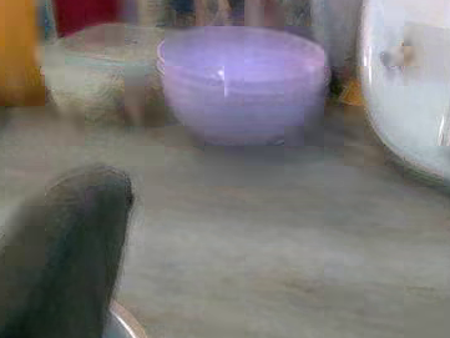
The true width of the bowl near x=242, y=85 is 12.3 cm.
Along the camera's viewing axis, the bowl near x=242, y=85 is 35.0 cm out.
